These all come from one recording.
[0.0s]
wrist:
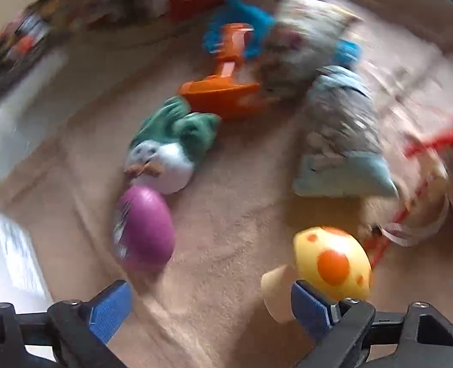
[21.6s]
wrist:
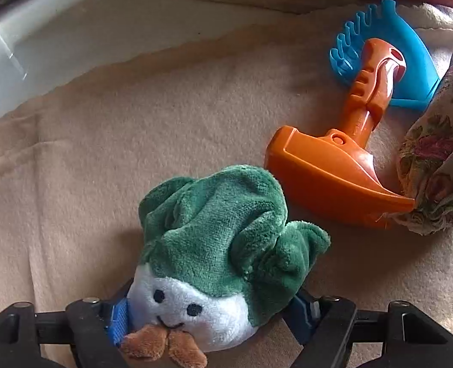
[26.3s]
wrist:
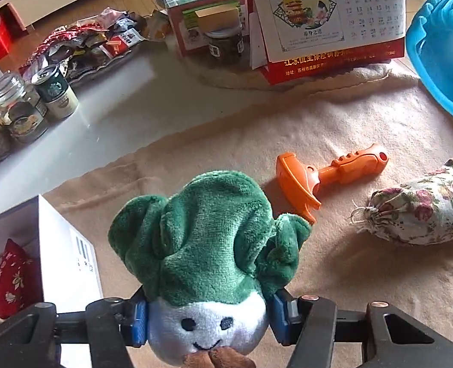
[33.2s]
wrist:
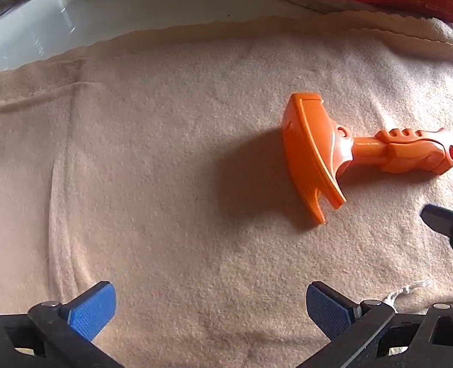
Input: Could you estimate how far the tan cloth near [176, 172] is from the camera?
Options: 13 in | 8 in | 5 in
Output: 8 in
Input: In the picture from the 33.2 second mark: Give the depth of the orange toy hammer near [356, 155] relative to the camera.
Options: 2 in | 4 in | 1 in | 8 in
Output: 8 in
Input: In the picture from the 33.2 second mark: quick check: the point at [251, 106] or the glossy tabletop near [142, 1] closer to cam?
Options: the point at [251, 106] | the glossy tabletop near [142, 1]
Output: the point at [251, 106]
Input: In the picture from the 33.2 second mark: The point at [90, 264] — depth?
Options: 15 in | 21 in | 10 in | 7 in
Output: 7 in
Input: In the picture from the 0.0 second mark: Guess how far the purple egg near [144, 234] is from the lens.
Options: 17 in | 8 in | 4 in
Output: 8 in
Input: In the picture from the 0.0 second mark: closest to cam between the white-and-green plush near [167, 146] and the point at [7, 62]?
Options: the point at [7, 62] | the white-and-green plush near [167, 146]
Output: the white-and-green plush near [167, 146]
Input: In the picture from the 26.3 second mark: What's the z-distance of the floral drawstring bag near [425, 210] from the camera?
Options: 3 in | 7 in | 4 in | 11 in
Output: 11 in
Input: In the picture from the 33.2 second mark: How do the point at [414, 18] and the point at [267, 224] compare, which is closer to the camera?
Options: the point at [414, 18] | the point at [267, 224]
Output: the point at [267, 224]
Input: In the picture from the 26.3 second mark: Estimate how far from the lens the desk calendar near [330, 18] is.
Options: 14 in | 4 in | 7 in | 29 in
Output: 14 in
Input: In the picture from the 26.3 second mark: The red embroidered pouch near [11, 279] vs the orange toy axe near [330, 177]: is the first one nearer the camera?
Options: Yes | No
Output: Yes
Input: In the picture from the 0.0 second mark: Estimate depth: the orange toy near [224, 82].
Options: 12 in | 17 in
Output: 12 in
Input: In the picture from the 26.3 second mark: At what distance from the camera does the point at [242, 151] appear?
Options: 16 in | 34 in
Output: 16 in
